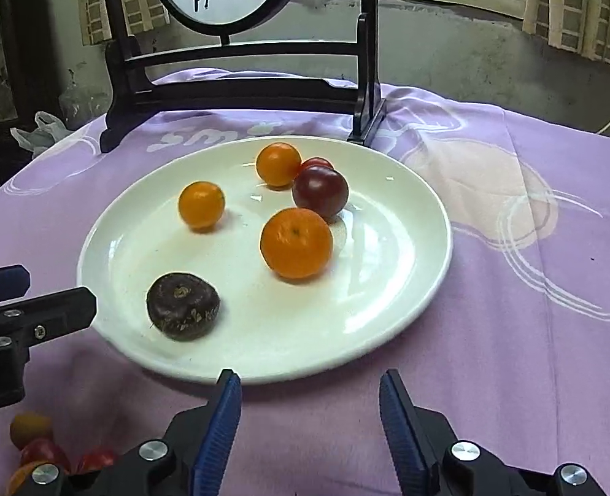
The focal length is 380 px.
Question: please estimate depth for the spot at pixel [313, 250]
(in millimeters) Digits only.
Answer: 231

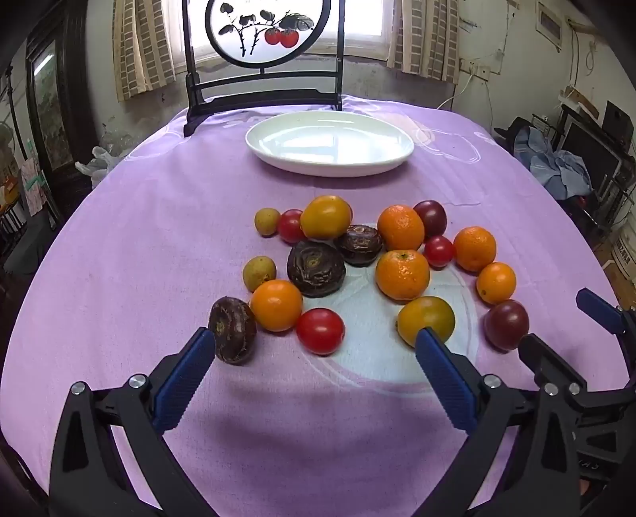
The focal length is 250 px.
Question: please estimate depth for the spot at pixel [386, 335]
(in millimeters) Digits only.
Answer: 166

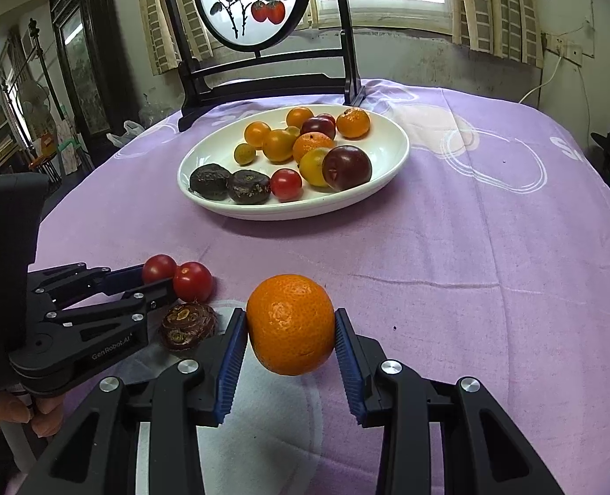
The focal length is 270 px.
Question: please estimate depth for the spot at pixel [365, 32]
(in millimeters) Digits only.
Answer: 761

